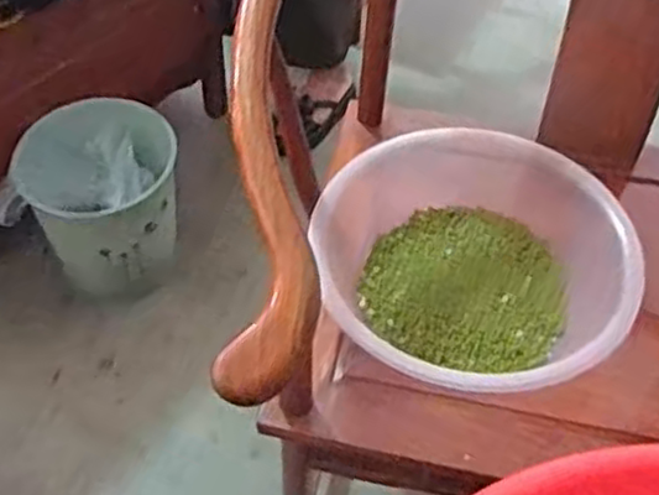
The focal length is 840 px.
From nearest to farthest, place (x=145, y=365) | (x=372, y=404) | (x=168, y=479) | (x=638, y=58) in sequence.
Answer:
(x=372, y=404)
(x=638, y=58)
(x=168, y=479)
(x=145, y=365)

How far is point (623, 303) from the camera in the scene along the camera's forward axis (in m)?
0.755

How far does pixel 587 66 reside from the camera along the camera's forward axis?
0.918 m

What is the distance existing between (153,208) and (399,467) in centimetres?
56.9

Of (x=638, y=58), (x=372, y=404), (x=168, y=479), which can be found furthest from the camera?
(x=168, y=479)

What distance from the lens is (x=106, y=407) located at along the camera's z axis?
48.56 inches

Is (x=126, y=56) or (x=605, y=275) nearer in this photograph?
(x=605, y=275)

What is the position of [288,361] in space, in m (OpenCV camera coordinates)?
(-0.029, 0.080, 0.582)

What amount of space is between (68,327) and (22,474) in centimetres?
22.5

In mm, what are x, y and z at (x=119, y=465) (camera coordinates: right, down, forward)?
(-292, 303, 1149)

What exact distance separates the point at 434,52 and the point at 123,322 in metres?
1.098

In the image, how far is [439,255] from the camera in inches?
34.56

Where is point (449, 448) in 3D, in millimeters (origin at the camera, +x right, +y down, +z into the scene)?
(110, 184, 771)

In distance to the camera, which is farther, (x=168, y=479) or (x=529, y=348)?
(x=168, y=479)

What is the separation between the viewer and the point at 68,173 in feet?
3.908

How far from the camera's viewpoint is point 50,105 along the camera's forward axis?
1259mm

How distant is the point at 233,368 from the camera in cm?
57.8

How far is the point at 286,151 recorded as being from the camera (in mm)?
812

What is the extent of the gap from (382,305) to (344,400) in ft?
0.342

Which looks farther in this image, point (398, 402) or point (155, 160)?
point (155, 160)

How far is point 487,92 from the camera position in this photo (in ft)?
5.585

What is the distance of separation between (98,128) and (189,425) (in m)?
0.465

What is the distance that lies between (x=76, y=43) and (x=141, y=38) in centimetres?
11.0
